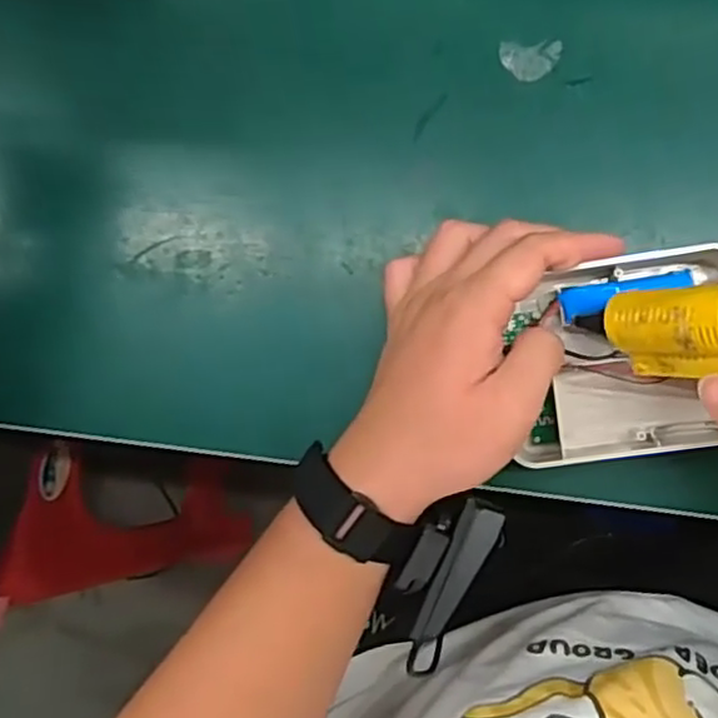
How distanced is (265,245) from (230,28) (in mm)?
148

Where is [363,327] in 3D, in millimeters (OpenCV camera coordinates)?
(5, -19, 430)

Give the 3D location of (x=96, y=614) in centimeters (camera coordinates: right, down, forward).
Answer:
(-38.3, 38.5, 127.2)

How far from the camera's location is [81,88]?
0.522 meters

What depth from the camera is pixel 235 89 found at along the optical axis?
0.497 m

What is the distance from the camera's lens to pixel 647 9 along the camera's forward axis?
1.380ft

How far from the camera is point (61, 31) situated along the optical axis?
50.6 centimetres

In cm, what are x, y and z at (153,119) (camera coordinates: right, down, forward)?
(-12.9, -15.7, 52.3)

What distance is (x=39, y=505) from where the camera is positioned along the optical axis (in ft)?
2.684

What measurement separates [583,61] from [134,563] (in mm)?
792

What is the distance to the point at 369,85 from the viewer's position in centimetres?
46.1

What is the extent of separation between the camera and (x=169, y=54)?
504 mm

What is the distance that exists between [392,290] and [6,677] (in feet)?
3.528

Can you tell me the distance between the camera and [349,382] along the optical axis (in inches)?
17.16

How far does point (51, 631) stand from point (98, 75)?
3.141ft

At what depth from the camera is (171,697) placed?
375mm

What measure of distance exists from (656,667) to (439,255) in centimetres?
24.3
